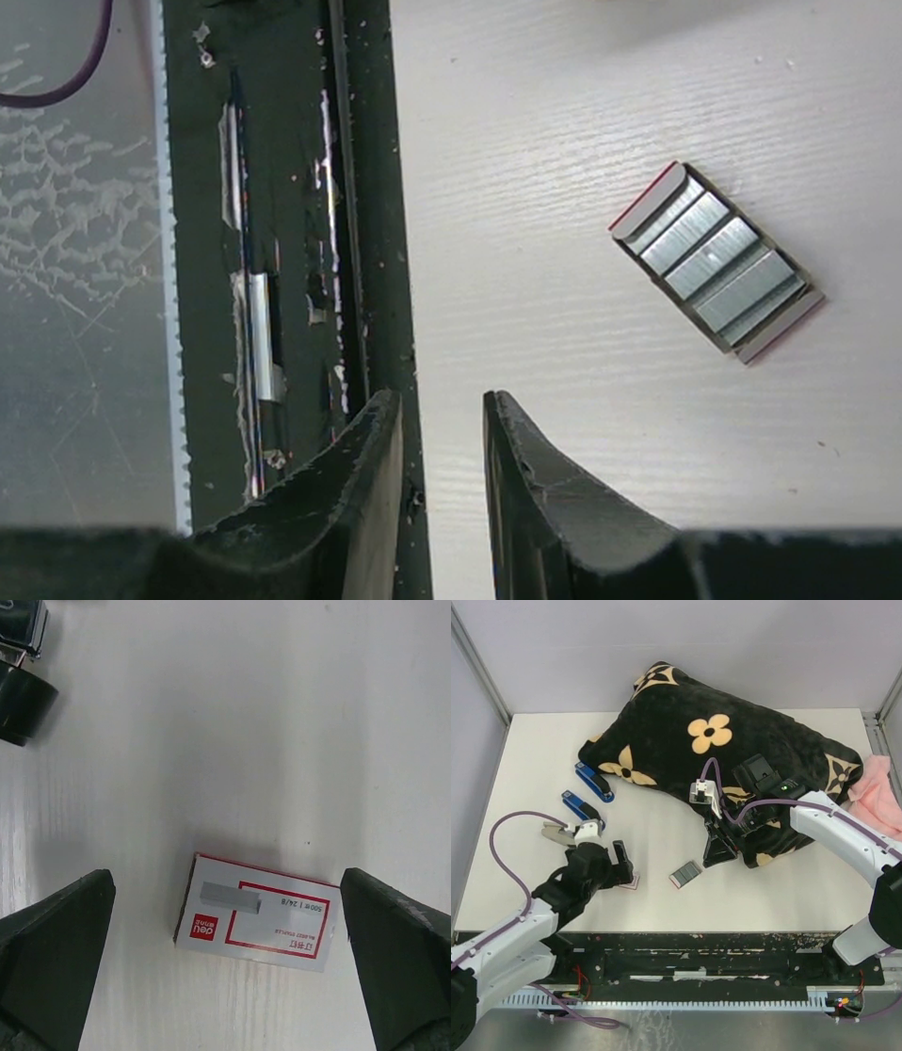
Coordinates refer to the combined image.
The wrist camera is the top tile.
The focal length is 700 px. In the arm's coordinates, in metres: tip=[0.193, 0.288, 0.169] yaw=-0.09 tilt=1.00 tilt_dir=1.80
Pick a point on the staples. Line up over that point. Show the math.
Staples: at (718, 262)
Where the gripper would land: (616, 377)
Gap right in the image ≈ 0.043 m
Gap up in the image ≈ 0.045 m
Image right, in the arm's axes = (cos(yaw), sin(yaw)) = (cos(-0.09), sin(-0.09)) = (0.996, -0.090)
Image up, in the arm's axes = (-sin(yaw), cos(yaw)) = (0.090, 0.996)
Move = gap right × image right + gap up × image up = 0.043 × (0.996, -0.090) + 0.045 × (0.090, 0.996) = (0.047, 0.041) m
New position = tip + move = (0.193, 0.288) + (0.047, 0.041) = (0.240, 0.329) m
Length of the move = √(0.047² + 0.041²) = 0.062 m
Lined up to begin with (within 0.02 m)? 0.062 ≥ 0.02, so no
